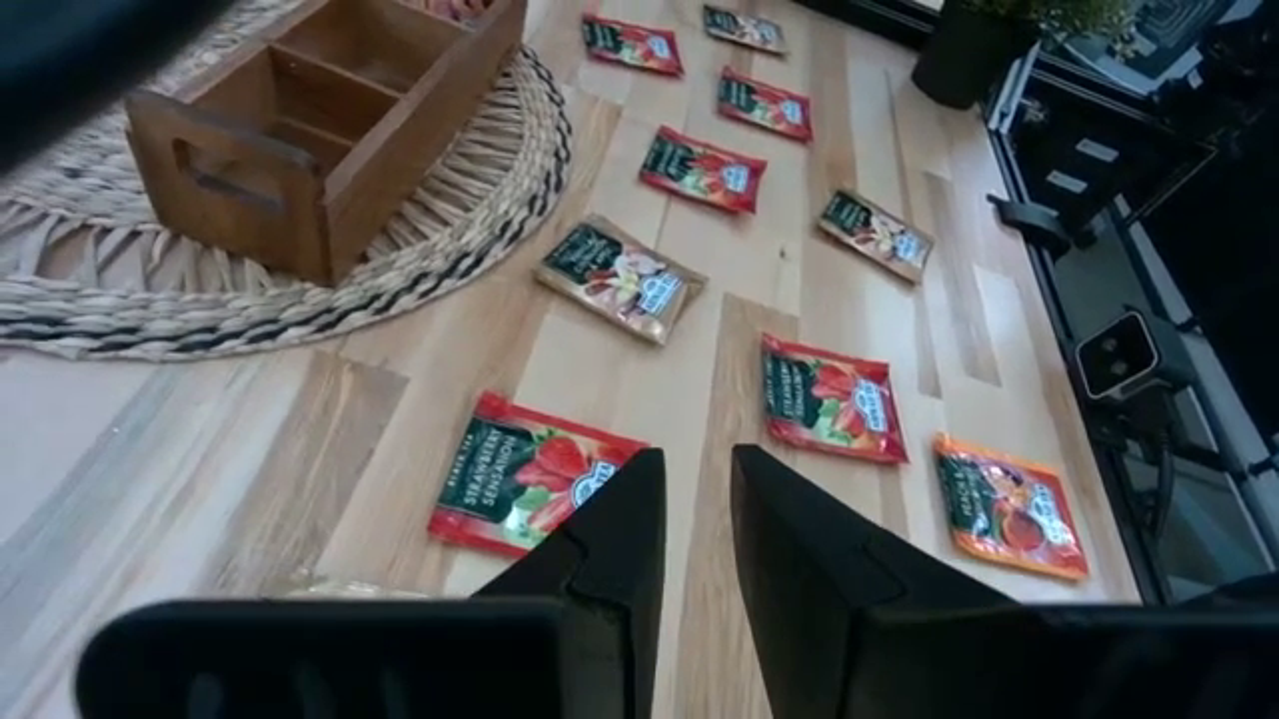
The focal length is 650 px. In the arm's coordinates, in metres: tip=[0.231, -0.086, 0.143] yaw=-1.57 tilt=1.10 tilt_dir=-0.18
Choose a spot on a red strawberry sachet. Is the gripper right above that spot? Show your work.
Red strawberry sachet: pixel (534, 460)
Spot straight below the gripper: (524, 698)
Error right in the image ≈ -0.008 m
Error up in the image ≈ 0.088 m
Image right, in the arm's axes = (cos(yaw), sin(yaw)) = (cos(-1.57), sin(-1.57)) = (0.001, -1.000)
Image up, in the arm's axes = (-sin(yaw), cos(yaw)) = (1.000, 0.001)
Move = error right × image right + error up × image up = -0.008 × (0.001, -1.000) + 0.088 × (1.000, 0.001) = (0.088, 0.008) m
Goal = tip + move = (0.231, -0.086) + (0.088, 0.008) = (0.319, -0.078) m
Length of the move = √(0.088² + 0.008²) = 0.088 m
Lined up (within 0.02 m)? 0.088 ≥ 0.02, so no
